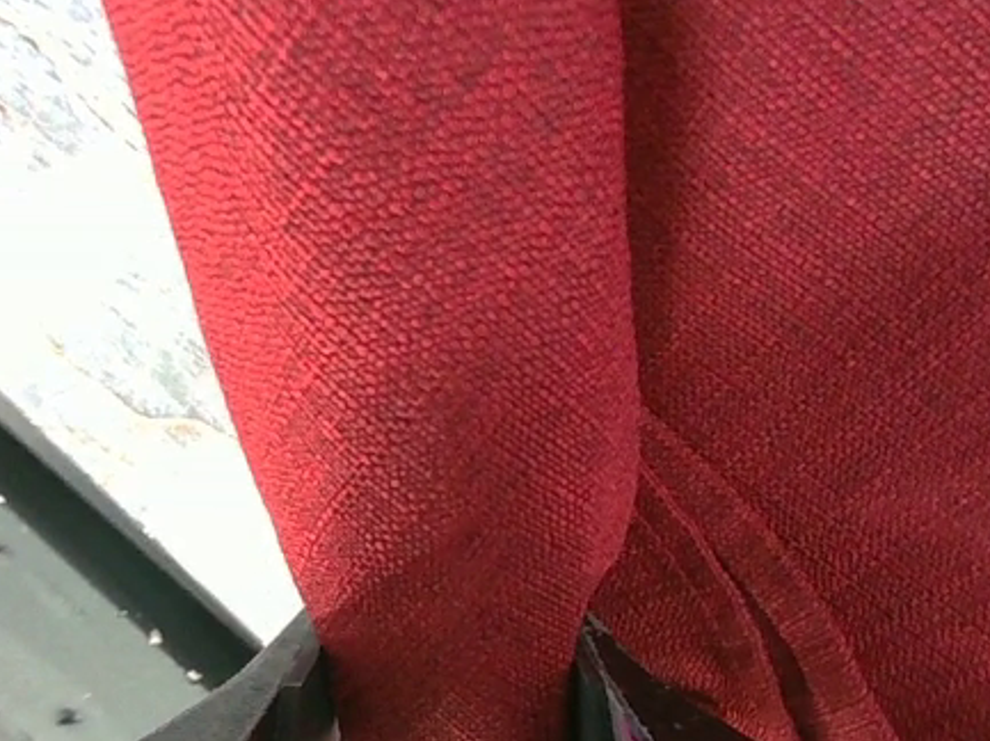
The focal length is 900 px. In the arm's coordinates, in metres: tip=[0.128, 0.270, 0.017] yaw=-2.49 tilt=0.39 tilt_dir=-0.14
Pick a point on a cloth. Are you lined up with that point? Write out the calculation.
Cloth: at (723, 303)
Where the gripper would land: (450, 625)
Gap right in the image ~ 0.035 m
Gap up in the image ~ 0.059 m
Image right, in the arm's axes = (cos(yaw), sin(yaw)) = (cos(-2.49), sin(-2.49)) = (-0.795, -0.606)
Image up, in the arm's axes = (-sin(yaw), cos(yaw)) = (0.606, -0.795)
Move = gap right * image right + gap up * image up = 0.035 * (-0.795, -0.606) + 0.059 * (0.606, -0.795) = (0.008, -0.068) m
New position = tip + move = (0.128, 0.270) + (0.008, -0.068) = (0.136, 0.202) m
Distance to move = sqrt(0.008**2 + (-0.068)**2) = 0.068 m
Lined up (within 0.02 m)? 0.068 >= 0.02, so no
